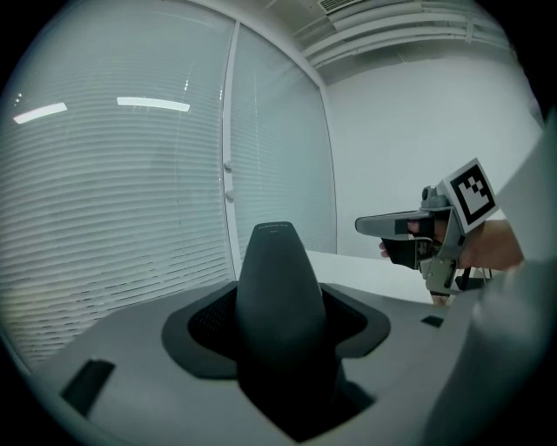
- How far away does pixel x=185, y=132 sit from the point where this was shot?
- It's about 318 millimeters away.
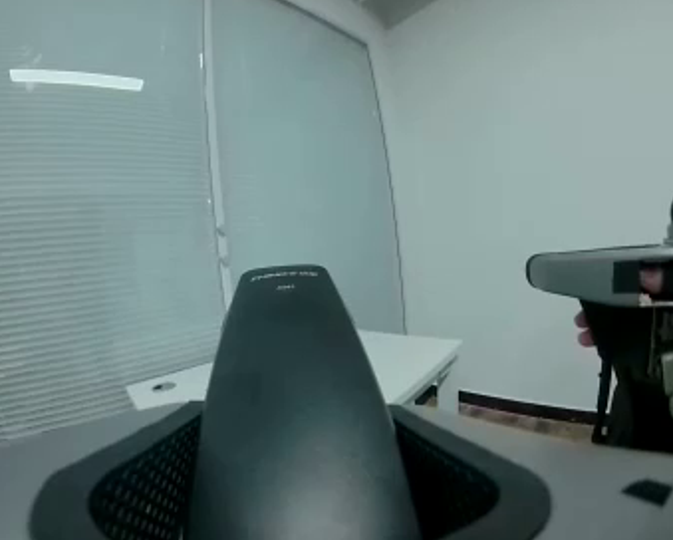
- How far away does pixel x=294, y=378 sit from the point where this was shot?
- It's about 100 millimeters away.
